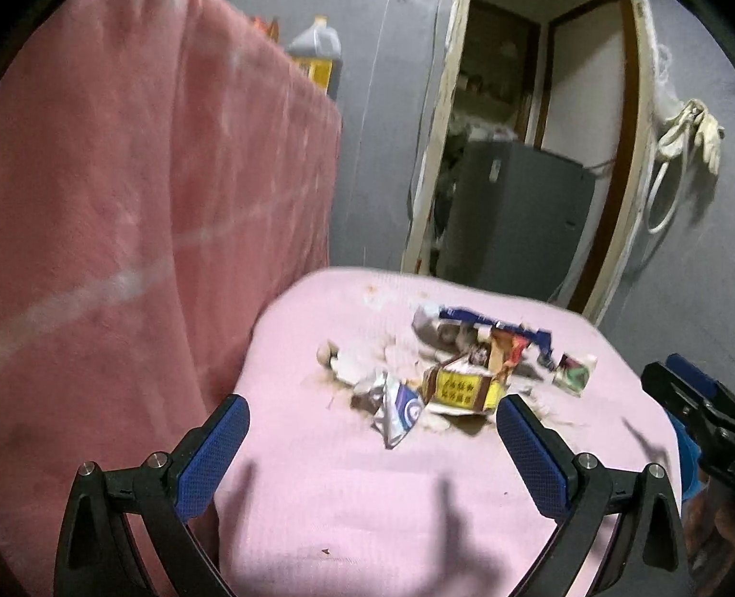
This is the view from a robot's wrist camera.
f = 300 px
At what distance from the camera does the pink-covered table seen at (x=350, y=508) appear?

11.8 centimeters or so.

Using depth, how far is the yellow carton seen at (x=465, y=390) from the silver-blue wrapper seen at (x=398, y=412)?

I'd say 5.0 centimeters.

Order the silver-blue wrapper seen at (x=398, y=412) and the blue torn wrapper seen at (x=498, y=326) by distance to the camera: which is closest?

The silver-blue wrapper is nearer.

